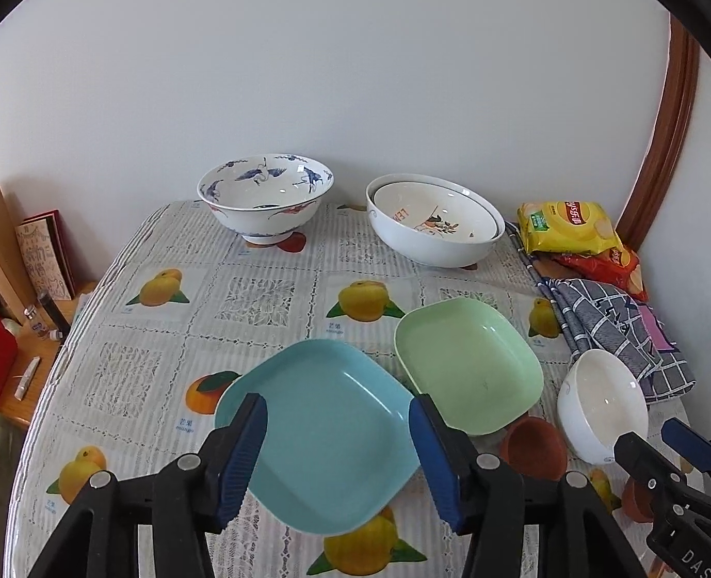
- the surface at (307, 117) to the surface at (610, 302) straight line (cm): 52.8
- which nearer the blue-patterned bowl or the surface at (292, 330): surface at (292, 330)
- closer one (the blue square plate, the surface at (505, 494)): surface at (505, 494)
